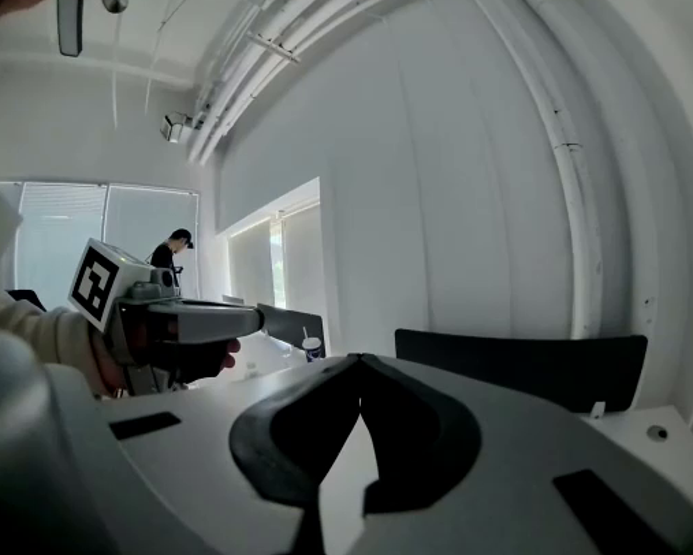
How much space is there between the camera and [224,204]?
2.25 meters

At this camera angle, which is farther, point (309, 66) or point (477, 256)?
point (309, 66)

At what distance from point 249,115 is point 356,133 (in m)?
1.82

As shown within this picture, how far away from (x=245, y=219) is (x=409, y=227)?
165.0 centimetres

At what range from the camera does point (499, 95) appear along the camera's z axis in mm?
472

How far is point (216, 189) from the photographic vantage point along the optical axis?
242.6 centimetres

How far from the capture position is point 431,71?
2.009 ft

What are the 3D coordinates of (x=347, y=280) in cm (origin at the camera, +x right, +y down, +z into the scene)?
(0.7, 1.8, 104.1)

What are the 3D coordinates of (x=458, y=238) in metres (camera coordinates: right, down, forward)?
(0.409, -0.136, 0.680)

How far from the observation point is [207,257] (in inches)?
95.07

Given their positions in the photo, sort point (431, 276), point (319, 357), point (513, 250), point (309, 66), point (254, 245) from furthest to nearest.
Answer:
point (254, 245) → point (309, 66) → point (319, 357) → point (431, 276) → point (513, 250)

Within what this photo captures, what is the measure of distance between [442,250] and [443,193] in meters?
0.22

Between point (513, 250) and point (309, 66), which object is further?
point (309, 66)

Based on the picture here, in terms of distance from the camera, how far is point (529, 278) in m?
0.54

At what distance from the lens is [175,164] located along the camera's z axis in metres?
2.04

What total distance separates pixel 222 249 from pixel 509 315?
9.812 feet

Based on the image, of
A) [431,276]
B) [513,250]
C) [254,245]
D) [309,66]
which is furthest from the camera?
[254,245]

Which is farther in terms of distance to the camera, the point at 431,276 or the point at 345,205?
the point at 345,205

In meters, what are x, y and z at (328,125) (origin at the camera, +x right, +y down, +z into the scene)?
(-0.119, -0.904, 1.035)

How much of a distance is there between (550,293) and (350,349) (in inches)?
35.83

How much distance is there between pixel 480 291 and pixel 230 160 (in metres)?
2.87

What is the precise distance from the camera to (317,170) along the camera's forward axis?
44.02 inches

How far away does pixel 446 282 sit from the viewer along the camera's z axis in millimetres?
730
